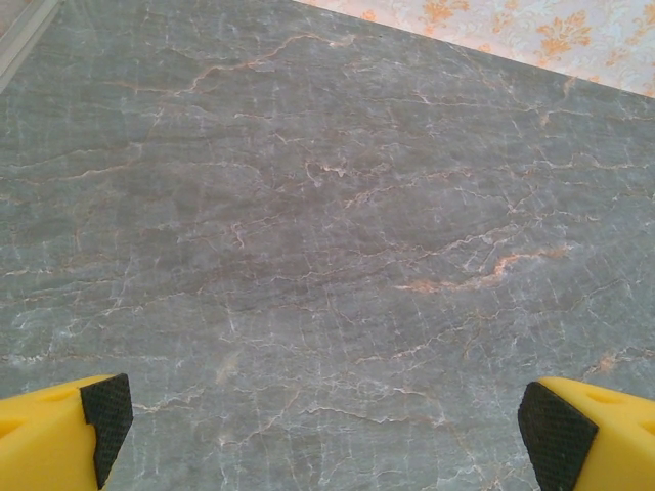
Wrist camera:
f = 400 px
Depth reading at the spot at (421, 266)? Report lengths in inches. Round it.
13 in
Is it the spot at (304, 411) or the spot at (186, 103) that's farther from the camera?
the spot at (186, 103)
Of the two, the spot at (142, 403) and the spot at (582, 444), which is closest to the camera?
the spot at (582, 444)
What's the distance from my viewpoint to the spot at (107, 397)? Report lengths in inches. Round it.
3 in
Can you tell how far the spot at (331, 115) is from the camera? Report lengths in inches. Round it.
15 in
Compute the norm of the vector from the spot at (582, 444) to the spot at (142, 403). Report lengths in inches. Round it.
10 in
How far do you reckon the spot at (331, 115) is from the spot at (186, 103)? Report lengths in inches. Round it.
5 in
